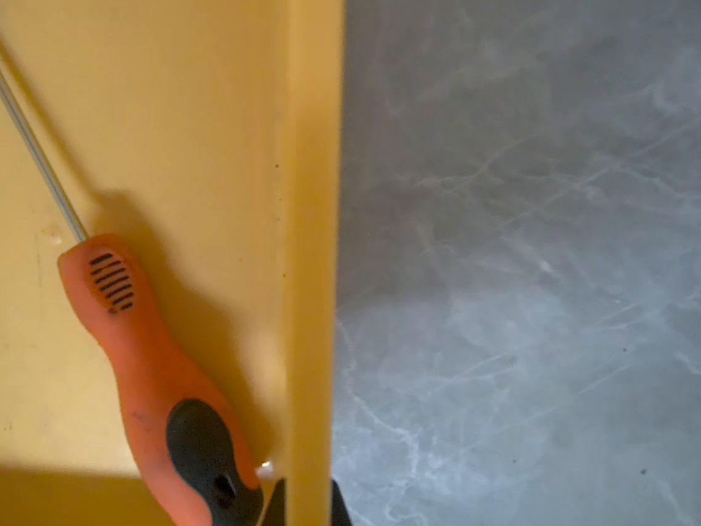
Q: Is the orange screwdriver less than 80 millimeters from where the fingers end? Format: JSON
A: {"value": true}
